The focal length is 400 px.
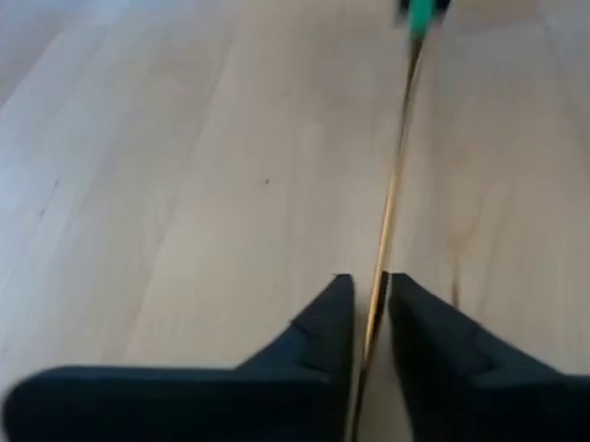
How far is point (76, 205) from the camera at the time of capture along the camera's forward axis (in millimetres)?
157

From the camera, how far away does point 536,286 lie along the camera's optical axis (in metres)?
0.091

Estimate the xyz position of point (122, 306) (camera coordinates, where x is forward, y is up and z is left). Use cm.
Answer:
(12.5, -2.6, 5.3)

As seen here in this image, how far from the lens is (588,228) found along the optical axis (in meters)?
0.094

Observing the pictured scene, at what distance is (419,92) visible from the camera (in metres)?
0.134

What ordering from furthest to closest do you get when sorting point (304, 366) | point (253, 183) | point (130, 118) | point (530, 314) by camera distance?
point (130, 118) > point (253, 183) > point (530, 314) > point (304, 366)

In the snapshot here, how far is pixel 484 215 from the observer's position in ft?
0.341

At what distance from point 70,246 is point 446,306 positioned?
12.9 cm

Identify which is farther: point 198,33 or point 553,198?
point 198,33

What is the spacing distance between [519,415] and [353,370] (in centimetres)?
5.7

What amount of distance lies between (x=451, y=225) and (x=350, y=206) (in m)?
0.029

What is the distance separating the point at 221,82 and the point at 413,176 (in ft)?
0.312

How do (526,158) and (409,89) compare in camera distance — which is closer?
(526,158)

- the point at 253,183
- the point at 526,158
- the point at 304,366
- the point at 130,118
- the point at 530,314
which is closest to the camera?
the point at 304,366

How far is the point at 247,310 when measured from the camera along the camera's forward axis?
4.36 inches

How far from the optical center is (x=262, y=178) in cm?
13.4

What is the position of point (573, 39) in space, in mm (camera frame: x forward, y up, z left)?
(127, 61, -94)

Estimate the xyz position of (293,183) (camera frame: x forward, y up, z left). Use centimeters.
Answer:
(12.9, 1.2, 0.0)

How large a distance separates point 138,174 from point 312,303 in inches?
4.02

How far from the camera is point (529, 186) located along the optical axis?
0.104 metres

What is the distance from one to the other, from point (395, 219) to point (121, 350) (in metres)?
0.088

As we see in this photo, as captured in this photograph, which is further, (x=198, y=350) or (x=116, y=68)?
(x=116, y=68)

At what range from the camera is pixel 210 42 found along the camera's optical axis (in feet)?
0.618
